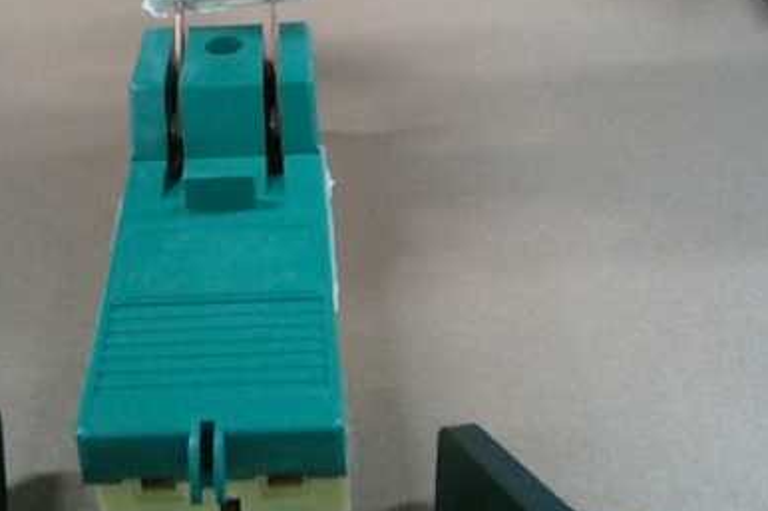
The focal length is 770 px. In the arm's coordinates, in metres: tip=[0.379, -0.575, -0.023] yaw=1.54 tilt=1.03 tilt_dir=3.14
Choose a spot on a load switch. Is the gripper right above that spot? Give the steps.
Load switch: pixel (221, 305)
Going straight down, the gripper lands at: (226, 445)
Offset right in the picture: about 0.003 m
Offset up in the picture: about 0.000 m
Picture right, in the arm's axes = (cos(yaw), sin(yaw)) = (cos(1.54), sin(1.54)) = (0.031, 1.000)
Picture up, in the arm's axes = (-sin(yaw), cos(yaw)) = (-1.000, 0.031)
Move = offset right * picture right + offset up * picture up = 0.003 * (0.031, 1.000) + 0.000 * (-1.000, 0.031) = (0.000, 0.003) m
New position = tip + move = (0.379, -0.575) + (0.000, 0.003) = (0.379, -0.572) m
Length of the move = sqrt(0.000^2 + 0.003^2) = 0.003 m
Lined up (within 0.02 m)? 0.003 < 0.02, so yes
